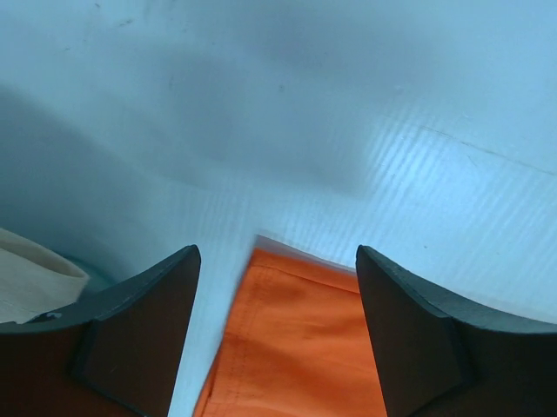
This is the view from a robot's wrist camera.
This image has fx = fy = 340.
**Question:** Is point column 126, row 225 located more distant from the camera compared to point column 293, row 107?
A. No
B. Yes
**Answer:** B. Yes

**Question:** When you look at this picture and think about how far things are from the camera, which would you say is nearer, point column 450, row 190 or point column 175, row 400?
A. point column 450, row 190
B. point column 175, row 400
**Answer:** A. point column 450, row 190

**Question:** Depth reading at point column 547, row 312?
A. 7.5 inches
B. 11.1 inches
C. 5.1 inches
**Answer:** A. 7.5 inches

